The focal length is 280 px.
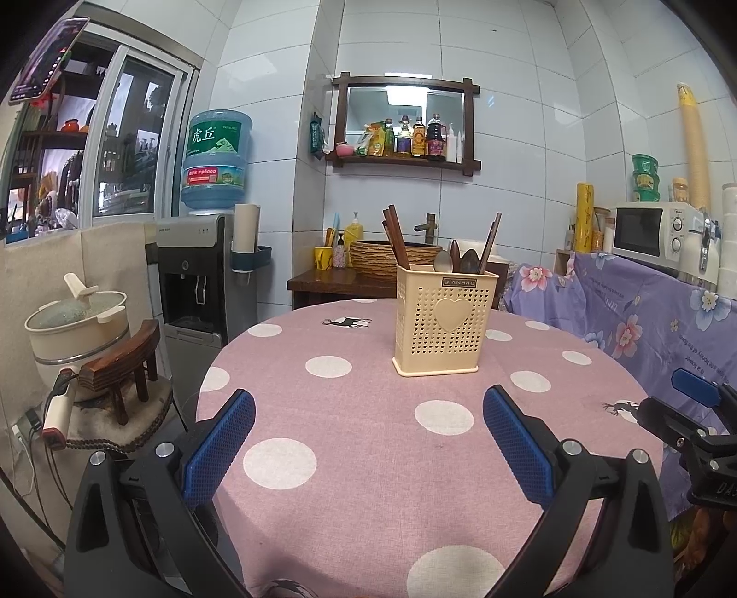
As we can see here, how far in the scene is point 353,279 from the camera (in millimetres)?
1096

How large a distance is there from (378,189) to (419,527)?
140.1 cm

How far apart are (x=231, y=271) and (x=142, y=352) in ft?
1.860

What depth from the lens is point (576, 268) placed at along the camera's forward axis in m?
1.073

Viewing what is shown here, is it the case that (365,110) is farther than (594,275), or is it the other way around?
(365,110)

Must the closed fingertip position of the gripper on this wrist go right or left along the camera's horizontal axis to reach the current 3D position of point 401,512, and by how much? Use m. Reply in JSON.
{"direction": "right", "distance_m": 0.026}

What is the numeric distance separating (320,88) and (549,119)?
1250mm

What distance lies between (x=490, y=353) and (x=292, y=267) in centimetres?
84.3

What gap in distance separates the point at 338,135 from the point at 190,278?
1002 mm

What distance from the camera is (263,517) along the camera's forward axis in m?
0.164

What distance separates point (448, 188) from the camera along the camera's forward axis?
129.1cm

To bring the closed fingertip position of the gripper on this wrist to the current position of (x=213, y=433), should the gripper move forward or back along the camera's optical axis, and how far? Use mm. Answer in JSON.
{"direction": "back", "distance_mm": 57}

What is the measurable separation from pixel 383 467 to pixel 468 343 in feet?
0.776

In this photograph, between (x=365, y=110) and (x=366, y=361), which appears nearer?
(x=366, y=361)

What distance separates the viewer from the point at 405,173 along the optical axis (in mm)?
1299

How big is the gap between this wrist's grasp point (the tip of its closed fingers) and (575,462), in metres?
0.096

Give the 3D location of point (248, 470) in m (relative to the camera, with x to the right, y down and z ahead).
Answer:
(-0.110, 0.148, 0.211)

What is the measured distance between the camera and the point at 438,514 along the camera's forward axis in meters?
0.179

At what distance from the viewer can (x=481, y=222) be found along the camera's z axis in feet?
4.325

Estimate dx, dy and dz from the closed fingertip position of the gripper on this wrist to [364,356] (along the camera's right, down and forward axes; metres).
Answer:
(-0.007, 0.044, 0.333)

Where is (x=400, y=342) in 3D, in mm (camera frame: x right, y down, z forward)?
(45, 49, 405)

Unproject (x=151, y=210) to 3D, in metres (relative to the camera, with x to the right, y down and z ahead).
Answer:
(-0.861, -0.387, 0.821)

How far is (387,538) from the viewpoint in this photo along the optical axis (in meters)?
0.157

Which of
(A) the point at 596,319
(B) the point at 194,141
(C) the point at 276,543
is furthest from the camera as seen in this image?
(A) the point at 596,319

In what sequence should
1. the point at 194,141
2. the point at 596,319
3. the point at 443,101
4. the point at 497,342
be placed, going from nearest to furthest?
the point at 497,342 → the point at 194,141 → the point at 596,319 → the point at 443,101

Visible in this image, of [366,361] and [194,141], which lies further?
[194,141]

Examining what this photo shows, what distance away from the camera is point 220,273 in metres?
0.846
